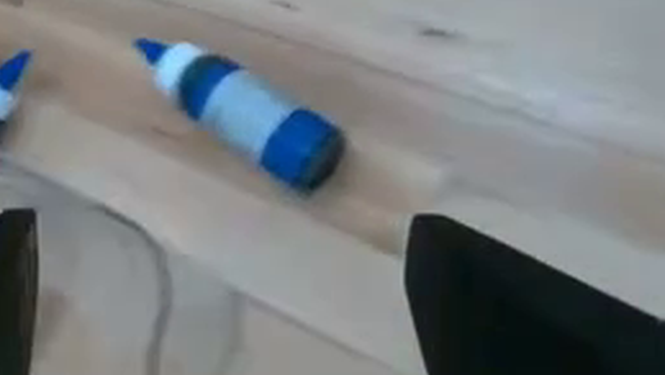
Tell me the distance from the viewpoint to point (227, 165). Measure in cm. 41.8 cm.
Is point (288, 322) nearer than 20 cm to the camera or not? Nope.
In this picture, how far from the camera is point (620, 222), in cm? 37.2 cm.
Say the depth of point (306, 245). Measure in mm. 401 mm.
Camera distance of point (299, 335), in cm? 39.4 cm.
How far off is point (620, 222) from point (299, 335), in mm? 141 mm.
